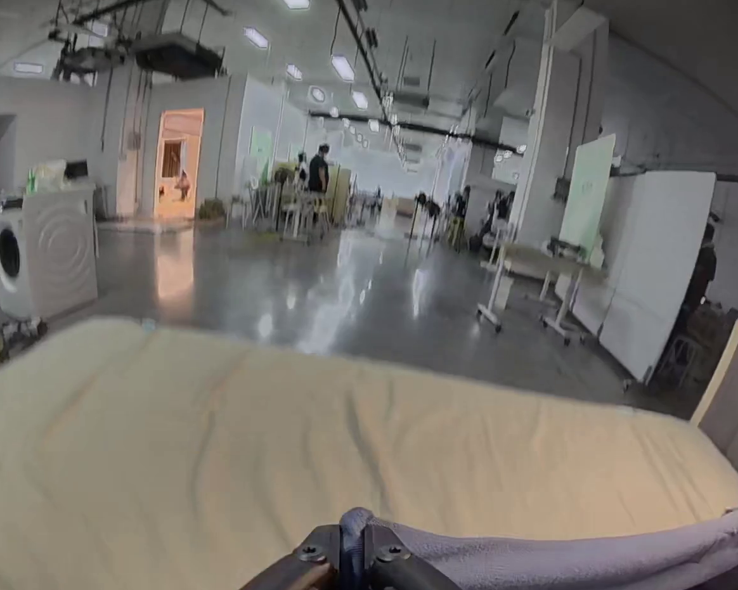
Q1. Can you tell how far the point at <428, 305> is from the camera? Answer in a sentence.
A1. The z-distance from the camera to the point at <428, 305> is 325.9 cm.

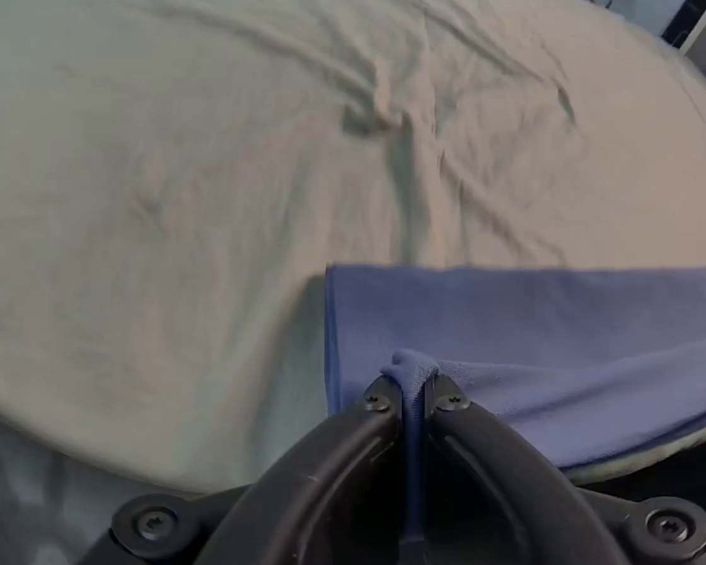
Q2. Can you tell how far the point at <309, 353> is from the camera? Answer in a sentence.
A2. The z-distance from the camera to the point at <309, 353> is 16.1 cm.

